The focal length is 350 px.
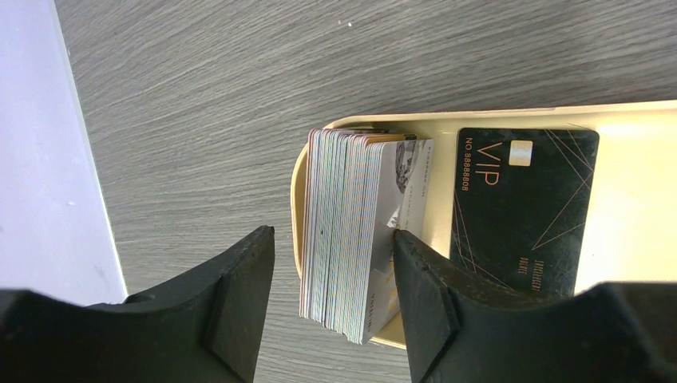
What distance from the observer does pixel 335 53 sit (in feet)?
0.625

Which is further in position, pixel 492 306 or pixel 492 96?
pixel 492 96

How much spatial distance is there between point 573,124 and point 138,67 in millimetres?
298

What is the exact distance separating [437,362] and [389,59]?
0.144 meters

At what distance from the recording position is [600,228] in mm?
143

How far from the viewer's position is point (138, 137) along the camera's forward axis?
28.9 centimetres

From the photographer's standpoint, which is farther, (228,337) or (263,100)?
(263,100)

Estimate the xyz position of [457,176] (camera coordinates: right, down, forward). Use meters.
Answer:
(0.058, -0.008, 0.166)

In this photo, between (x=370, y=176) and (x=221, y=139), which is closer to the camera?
(x=370, y=176)

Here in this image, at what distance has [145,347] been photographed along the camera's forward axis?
0.053 m

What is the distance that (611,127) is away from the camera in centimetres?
13.4

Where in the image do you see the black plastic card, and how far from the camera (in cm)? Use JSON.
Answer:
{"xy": [520, 216], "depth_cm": 15.6}

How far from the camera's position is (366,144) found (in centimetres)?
13.2

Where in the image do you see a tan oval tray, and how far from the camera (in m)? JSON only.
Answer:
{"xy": [631, 183], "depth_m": 0.135}

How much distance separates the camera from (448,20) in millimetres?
160

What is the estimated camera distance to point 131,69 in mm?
278

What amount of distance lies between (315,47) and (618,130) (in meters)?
0.149

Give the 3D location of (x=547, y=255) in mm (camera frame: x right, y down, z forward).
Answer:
(94, 28, 154)

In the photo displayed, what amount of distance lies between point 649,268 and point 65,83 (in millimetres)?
451
